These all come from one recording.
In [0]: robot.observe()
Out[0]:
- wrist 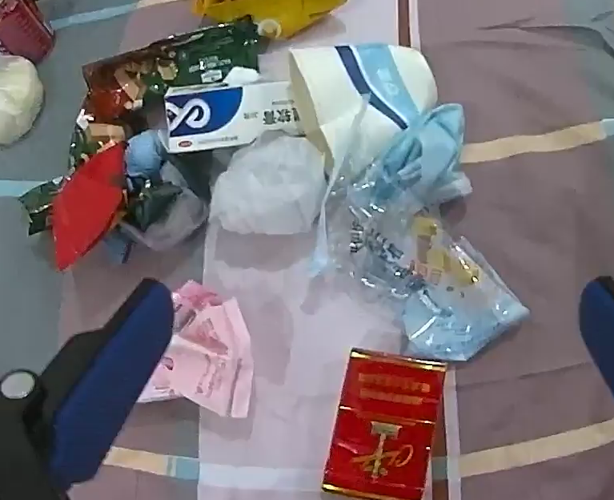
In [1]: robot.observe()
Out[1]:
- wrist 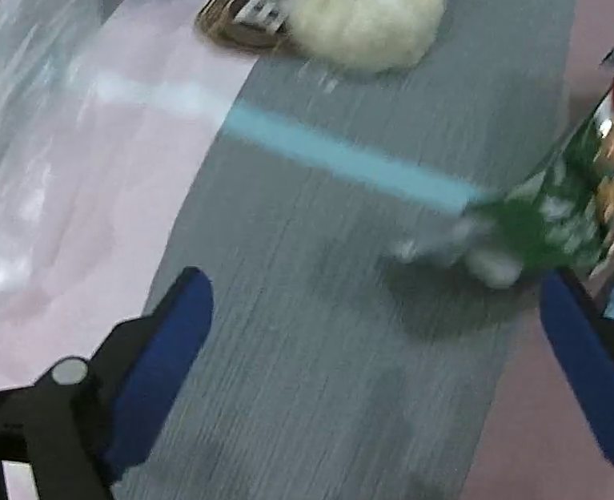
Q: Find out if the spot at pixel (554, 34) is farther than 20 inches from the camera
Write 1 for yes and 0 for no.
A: 0
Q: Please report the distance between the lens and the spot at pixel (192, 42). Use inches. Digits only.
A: 10.0
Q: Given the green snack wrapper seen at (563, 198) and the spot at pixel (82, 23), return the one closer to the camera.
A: green snack wrapper seen at (563, 198)
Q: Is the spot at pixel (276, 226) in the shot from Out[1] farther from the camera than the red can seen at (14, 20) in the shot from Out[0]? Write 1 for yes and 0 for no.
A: 0
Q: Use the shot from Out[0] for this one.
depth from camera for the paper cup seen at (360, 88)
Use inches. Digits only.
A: 11.9
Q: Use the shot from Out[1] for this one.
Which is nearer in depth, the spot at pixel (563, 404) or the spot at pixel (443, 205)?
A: spot at pixel (563, 404)
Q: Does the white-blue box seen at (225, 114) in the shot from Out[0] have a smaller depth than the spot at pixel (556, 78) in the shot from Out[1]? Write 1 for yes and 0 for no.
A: 0
